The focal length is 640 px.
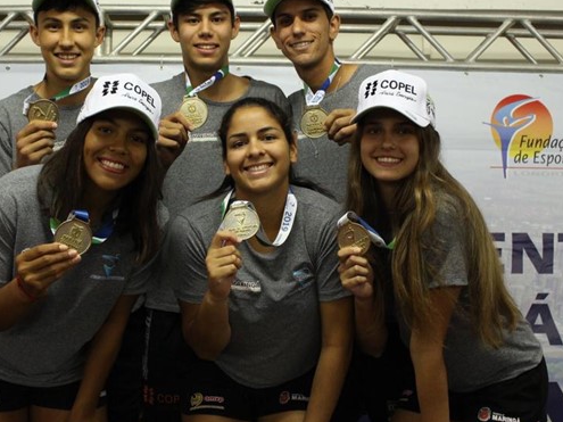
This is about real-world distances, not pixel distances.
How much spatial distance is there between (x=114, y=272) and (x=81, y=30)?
0.96 metres

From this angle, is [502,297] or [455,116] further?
[455,116]

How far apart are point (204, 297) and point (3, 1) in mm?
3409

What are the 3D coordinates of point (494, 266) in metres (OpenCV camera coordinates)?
(0.66, 0.17, 2.03)

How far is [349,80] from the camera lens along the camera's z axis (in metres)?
2.44

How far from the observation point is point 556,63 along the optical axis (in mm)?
4155

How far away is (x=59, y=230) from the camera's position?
1.78m

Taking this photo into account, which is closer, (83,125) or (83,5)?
(83,125)

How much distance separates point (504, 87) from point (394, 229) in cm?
202

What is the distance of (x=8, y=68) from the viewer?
11.7ft

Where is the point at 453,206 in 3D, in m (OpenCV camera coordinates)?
(0.52, -0.01, 1.97)

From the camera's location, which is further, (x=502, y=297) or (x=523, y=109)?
(x=523, y=109)

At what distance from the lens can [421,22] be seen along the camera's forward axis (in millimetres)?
3941

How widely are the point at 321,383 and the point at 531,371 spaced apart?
2.40 ft

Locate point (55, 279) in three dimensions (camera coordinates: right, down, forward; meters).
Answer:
(-0.65, 0.20, 1.80)

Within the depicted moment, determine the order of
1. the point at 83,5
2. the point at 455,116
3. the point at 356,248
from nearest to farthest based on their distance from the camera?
1. the point at 356,248
2. the point at 83,5
3. the point at 455,116

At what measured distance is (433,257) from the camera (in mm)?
1940

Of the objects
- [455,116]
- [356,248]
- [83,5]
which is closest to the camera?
[356,248]

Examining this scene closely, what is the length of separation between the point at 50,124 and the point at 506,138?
2556 millimetres

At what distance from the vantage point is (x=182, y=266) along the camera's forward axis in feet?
6.83

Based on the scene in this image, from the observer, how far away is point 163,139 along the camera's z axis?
212 cm

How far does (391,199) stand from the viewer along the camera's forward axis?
6.81ft

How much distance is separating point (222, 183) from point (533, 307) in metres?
2.15
